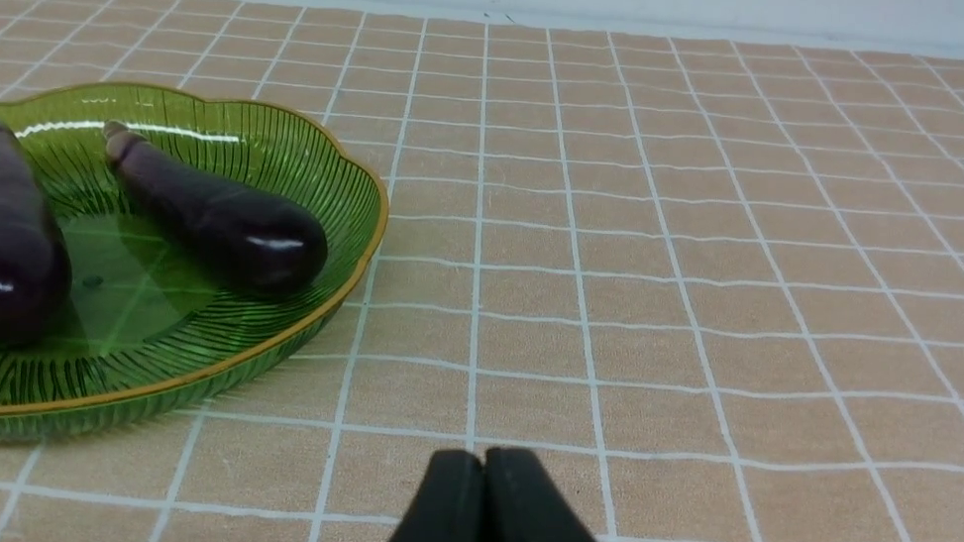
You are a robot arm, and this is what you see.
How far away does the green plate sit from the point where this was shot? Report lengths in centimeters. 36.7
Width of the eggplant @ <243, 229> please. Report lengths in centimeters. 3.6
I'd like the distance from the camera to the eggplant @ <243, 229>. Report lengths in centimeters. 36.6
